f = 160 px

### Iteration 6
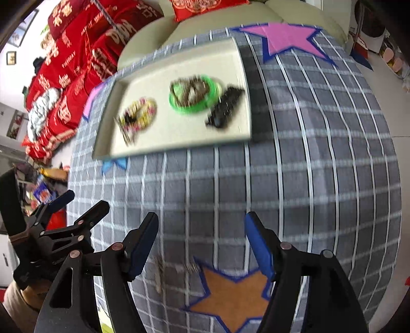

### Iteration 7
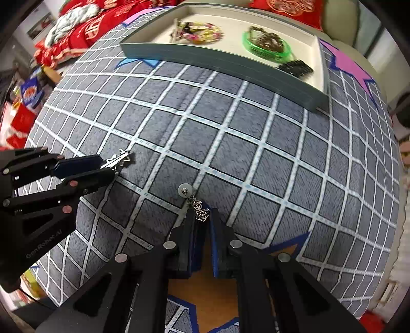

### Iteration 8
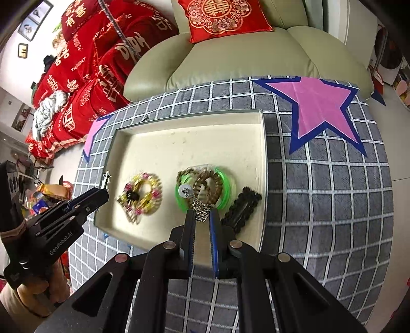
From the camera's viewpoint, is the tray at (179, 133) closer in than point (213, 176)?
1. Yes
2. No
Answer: 2.
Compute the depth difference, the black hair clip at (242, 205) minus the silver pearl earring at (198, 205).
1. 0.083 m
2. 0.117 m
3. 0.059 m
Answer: 3.
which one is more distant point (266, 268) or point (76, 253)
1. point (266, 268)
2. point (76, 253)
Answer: 2.
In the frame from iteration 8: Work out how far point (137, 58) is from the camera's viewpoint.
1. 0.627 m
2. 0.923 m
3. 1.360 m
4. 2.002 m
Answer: 1.
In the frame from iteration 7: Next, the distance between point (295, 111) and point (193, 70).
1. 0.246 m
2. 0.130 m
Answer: 2.
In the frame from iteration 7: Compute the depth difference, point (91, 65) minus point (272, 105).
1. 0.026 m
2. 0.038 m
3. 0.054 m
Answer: 3.
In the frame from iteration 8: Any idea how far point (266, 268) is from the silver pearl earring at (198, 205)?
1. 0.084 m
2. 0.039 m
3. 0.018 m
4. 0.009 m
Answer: 1.
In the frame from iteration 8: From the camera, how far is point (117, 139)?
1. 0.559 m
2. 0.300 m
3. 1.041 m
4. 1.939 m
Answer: 2.
